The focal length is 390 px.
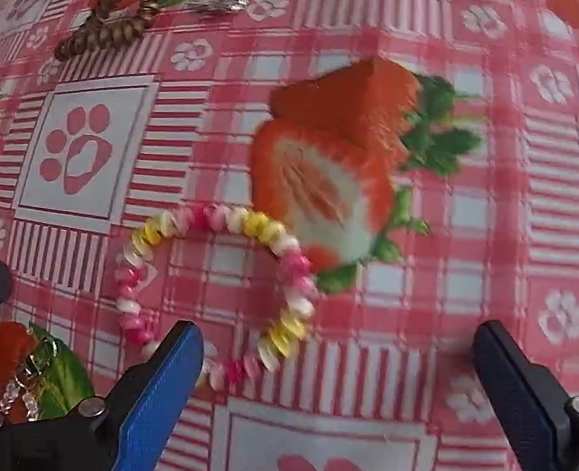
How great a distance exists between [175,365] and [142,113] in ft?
0.36

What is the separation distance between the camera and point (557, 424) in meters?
0.06

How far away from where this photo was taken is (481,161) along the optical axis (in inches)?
4.90

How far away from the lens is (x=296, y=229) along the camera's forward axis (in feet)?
0.43

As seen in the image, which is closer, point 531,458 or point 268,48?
point 531,458

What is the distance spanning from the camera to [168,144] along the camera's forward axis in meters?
0.15

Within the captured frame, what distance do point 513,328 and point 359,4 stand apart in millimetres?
144

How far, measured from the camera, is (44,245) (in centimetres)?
15.3

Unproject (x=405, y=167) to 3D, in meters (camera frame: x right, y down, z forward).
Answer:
(0.040, -0.023, 0.129)

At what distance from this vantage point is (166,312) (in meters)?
0.14

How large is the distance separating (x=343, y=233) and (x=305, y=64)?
2.76 inches

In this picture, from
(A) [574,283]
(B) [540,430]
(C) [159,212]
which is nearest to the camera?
(B) [540,430]

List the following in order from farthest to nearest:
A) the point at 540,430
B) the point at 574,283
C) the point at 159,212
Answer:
the point at 159,212, the point at 574,283, the point at 540,430

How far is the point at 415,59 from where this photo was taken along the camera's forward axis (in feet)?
0.45

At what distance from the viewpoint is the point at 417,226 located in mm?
125

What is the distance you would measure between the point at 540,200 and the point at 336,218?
74 mm

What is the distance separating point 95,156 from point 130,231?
42 mm

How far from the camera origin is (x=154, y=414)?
0.08m

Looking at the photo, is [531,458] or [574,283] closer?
[531,458]

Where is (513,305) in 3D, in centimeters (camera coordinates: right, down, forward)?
(7.4, 2.4, 11.3)

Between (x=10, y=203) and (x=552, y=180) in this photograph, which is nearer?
(x=552, y=180)

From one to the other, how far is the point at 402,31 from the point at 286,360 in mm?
135

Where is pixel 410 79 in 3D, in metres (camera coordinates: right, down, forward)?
(0.045, -0.060, 0.135)
